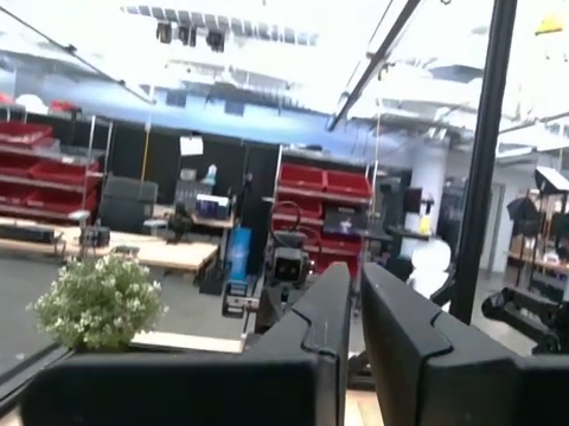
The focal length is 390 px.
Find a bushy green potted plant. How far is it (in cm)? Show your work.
Location: (98, 307)
Endpoints: (60, 272), (136, 333)
Span in pixels = √((136 − 60)² + (333 − 272)²) = 97 px
Physical span ≈ 16.1 cm
Depth = focal length × physical span / span in pixels = 390 × 16.1 / 97 = 64.7 cm
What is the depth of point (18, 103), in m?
4.55
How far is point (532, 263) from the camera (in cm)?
501.8
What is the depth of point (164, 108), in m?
4.94
